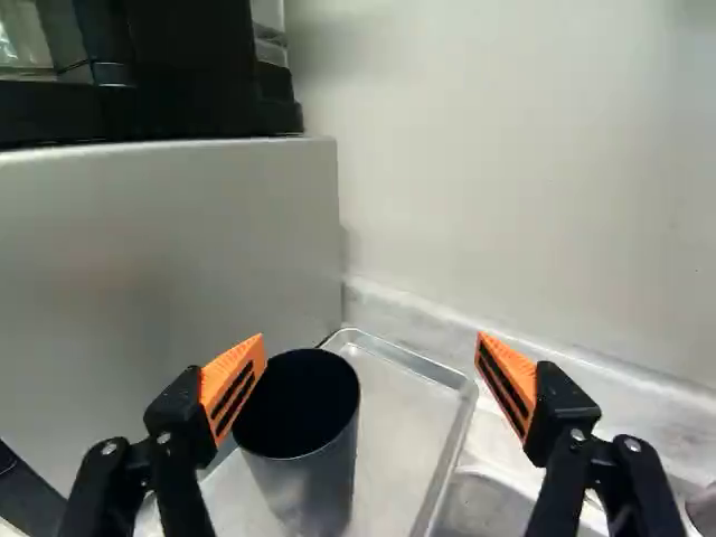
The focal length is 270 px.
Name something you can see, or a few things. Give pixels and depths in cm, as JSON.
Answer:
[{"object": "shallow silvery metal tray", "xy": [402, 408], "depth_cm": 36.6}]

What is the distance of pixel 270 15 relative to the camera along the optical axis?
0.266 m

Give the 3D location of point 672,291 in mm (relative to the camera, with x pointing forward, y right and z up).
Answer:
(272, 320, -14)

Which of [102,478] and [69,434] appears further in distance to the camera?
[69,434]

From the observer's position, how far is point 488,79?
28.4 cm

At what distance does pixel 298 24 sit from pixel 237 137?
24.5 centimetres

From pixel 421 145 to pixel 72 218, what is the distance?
34.0 cm

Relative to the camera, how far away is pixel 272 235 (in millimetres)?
286

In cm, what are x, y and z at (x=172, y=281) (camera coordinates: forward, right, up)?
(21.4, -15.7, -0.2)

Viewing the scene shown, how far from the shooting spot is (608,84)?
0.238m

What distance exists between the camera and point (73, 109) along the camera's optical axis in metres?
0.159

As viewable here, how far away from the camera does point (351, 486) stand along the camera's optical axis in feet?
0.727

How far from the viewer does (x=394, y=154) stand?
371 millimetres

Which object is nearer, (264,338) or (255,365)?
(255,365)

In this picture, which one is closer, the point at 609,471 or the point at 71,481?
the point at 609,471

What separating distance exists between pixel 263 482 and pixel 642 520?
0.190 metres

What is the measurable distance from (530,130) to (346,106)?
0.793 feet

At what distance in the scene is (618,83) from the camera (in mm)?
235
